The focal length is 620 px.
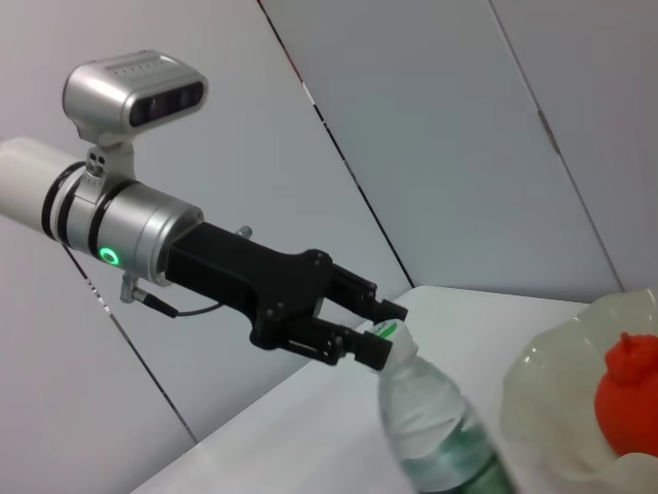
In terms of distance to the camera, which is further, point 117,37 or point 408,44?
point 117,37

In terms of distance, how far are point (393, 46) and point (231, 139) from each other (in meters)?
0.290

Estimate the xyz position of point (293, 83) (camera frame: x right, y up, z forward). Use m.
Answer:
(-0.063, 0.245, 0.929)

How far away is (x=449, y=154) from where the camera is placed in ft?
2.437

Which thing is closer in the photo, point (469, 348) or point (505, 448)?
point (505, 448)

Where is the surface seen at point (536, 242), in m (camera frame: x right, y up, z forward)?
(0.223, 0.007, 0.697)

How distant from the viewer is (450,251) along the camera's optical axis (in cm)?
85.7

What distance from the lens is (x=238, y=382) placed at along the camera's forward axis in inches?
35.83

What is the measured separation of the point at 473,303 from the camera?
0.818 meters

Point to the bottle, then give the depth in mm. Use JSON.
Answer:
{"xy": [432, 422], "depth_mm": 362}

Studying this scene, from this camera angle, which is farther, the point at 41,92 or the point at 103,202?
the point at 41,92

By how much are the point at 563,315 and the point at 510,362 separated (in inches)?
3.41

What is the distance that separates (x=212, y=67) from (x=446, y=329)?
48.7 centimetres

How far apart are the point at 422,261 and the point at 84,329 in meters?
0.484

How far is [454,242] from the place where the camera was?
0.835 m

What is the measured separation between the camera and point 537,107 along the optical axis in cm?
59.3

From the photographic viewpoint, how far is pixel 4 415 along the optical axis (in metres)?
0.796

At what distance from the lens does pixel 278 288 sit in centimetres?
37.9
